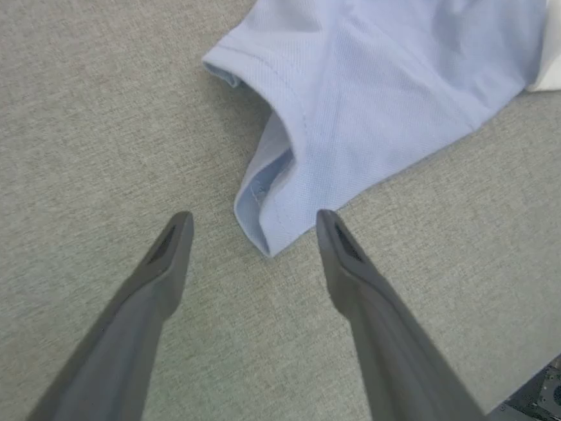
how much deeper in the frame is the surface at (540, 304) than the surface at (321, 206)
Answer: 49 mm.
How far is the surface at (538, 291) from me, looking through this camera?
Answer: 199 mm.
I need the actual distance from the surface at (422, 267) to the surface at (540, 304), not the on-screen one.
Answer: 91 mm.
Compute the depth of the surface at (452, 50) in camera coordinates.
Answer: 169 mm.
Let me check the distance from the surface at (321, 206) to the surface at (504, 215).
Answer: 112 mm.
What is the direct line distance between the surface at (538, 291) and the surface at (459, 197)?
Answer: 82 mm.
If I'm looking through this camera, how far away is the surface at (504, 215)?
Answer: 187 mm.
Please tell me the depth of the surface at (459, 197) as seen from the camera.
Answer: 178 mm.
